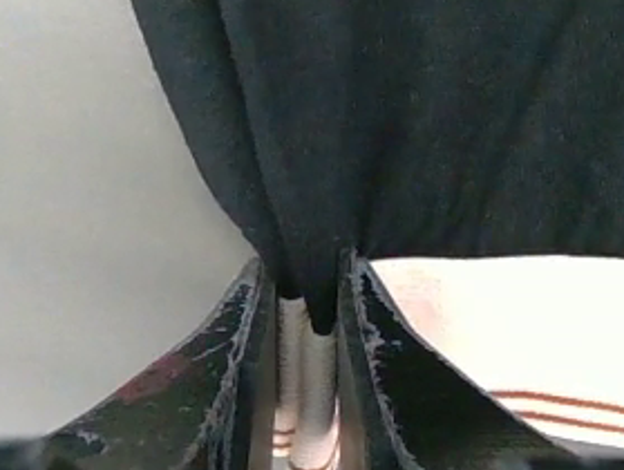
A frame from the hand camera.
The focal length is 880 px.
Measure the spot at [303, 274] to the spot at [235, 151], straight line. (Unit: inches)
1 in
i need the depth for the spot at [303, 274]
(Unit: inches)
6 in
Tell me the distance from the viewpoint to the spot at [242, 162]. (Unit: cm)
14 cm
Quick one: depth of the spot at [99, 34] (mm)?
144 mm
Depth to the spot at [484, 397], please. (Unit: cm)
9 cm
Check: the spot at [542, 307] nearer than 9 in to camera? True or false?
true
